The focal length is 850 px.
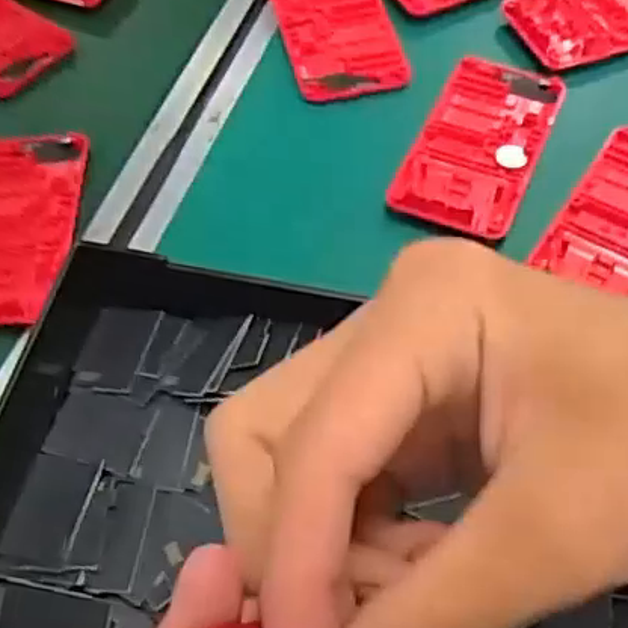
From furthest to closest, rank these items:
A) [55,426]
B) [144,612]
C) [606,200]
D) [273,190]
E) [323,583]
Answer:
[273,190] → [606,200] → [55,426] → [144,612] → [323,583]

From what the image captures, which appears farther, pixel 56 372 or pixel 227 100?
pixel 227 100

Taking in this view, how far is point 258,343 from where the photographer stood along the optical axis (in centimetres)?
34.4

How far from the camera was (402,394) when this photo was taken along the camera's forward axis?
0.167 meters

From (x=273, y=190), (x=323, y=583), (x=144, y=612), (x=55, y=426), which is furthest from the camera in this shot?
(x=273, y=190)

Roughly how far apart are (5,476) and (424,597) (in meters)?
0.215

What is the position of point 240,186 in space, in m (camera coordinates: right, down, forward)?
(-0.056, -0.098, 0.654)

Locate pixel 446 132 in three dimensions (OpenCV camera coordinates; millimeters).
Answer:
(69, -95, 443)

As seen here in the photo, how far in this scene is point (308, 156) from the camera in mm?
626

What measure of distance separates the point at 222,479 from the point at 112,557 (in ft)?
0.443

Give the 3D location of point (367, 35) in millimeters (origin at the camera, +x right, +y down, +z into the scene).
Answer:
(31, -159, 488)

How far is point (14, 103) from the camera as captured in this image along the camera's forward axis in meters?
0.495

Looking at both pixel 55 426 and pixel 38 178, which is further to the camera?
pixel 38 178

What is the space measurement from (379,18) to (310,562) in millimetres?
398

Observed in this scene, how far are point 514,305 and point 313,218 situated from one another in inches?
19.65

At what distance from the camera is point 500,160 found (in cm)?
42.8

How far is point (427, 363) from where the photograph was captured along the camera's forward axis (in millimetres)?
168

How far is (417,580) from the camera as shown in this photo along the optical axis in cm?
16.7

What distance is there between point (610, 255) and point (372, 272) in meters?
0.297

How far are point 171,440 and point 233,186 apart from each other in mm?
353

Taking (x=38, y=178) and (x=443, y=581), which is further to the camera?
(x=38, y=178)

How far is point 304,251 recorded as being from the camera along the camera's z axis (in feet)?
2.235

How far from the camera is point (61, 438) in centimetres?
33.9
